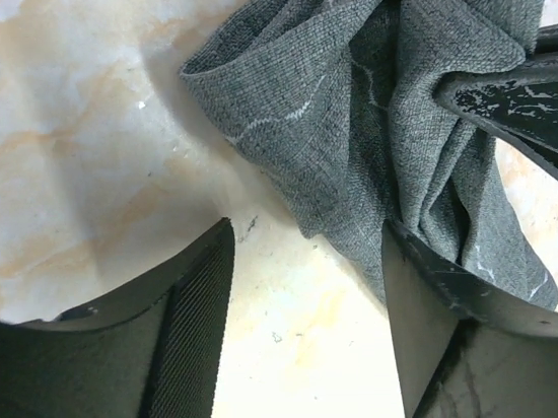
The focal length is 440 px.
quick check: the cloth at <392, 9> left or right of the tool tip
From what I can see, right.
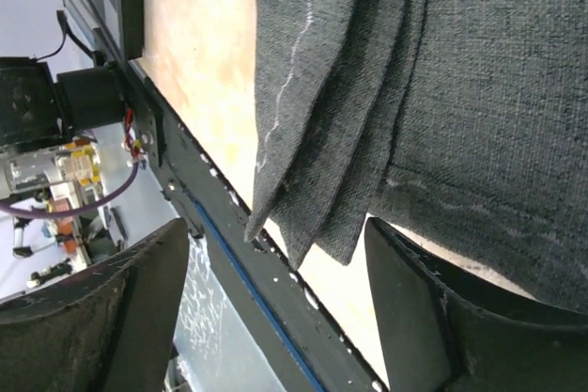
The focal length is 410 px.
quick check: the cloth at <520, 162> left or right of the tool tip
From what I can see, right.
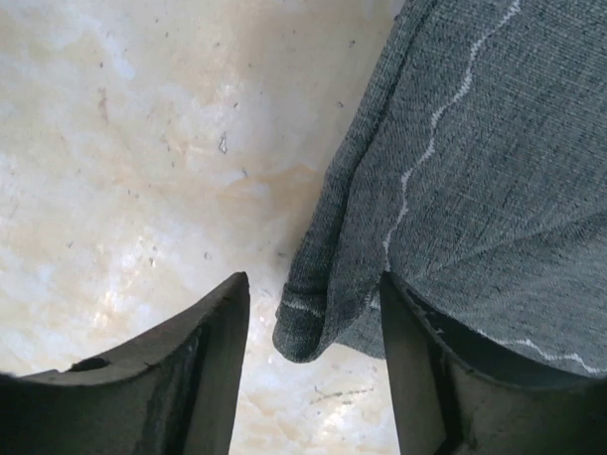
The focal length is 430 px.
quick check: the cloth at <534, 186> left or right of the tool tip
From what I can see, right.
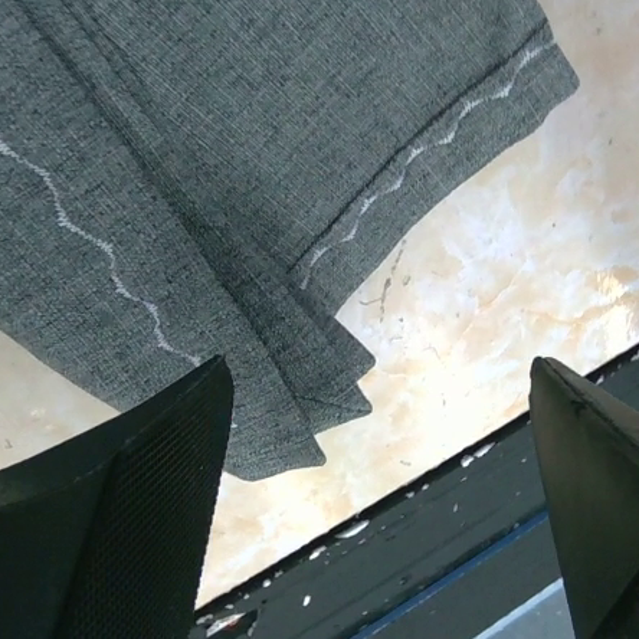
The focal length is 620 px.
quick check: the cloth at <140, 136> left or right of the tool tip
From what I can see, left.
